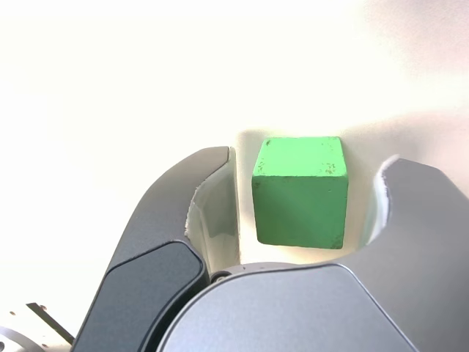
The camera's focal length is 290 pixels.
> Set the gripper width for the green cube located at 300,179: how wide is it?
0.037 m
